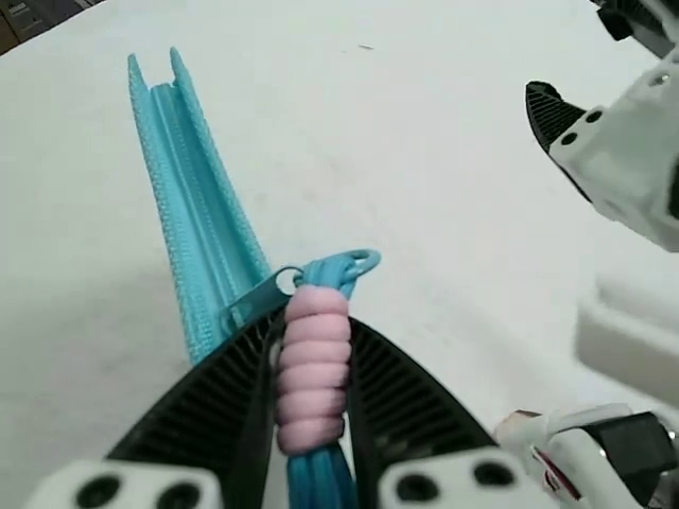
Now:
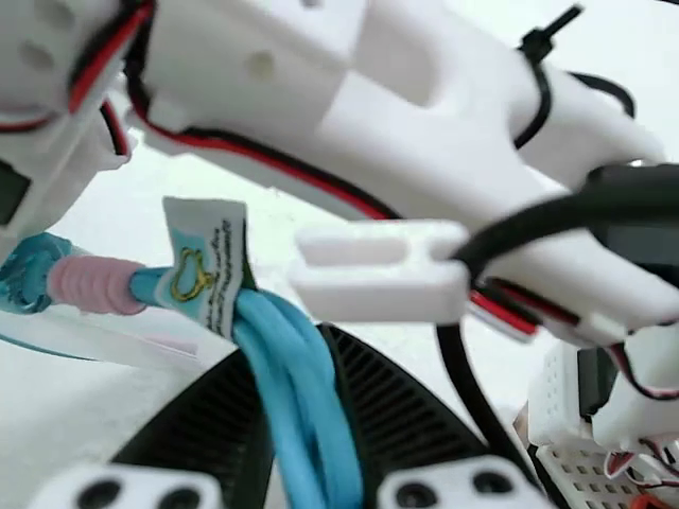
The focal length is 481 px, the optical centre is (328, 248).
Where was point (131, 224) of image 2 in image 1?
[82, 160]
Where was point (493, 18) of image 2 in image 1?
[535, 29]
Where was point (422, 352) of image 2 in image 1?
hidden
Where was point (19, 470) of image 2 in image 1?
out of view
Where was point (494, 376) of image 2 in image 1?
hidden
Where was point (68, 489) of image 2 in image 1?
on the gripper
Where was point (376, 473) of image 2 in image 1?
on the gripper
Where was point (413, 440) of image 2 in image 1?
on the gripper
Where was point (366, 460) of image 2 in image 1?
on the gripper
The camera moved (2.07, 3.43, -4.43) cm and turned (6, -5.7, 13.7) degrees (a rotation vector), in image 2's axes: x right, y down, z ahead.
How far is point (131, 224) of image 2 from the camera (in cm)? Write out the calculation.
Same point in image 1: (82, 160)
Lens distortion: small
With the camera's turn undone = (82, 160) rotated by (-6, 5.7, -13.7) degrees = (134, 265)
Disparity in y = 265 − 224 = 41 px
Pixels from centre = 265 − 248 = 17 px
Depth = (focal length × move down − pixels from centre × move ahead) / disparity = (481 × 3.43 − 17 × (-4.43)) / 41 = (1649.83 − (-75.31)) / 41 = 1725.14 / 41 = 42.1 cm
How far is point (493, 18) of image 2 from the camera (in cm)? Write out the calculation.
Same point in image 1: (535, 29)
Lens distortion: small
With the camera's turn undone = (535, 29) rotated by (-6, 5.7, -13.7) degrees = (530, 32)
Disparity in x = 530 − 493 = 37 px
Pixels from centre = 530 − 328 = 202 px
Depth = (focal length × move right − pixels from centre × move ahead) / disparity = (481 × 2.07 − 202 × (-4.43)) / 37 = (995.67 − (-894.86)) / 37 = 1890.53 / 37 = 51.1 cm
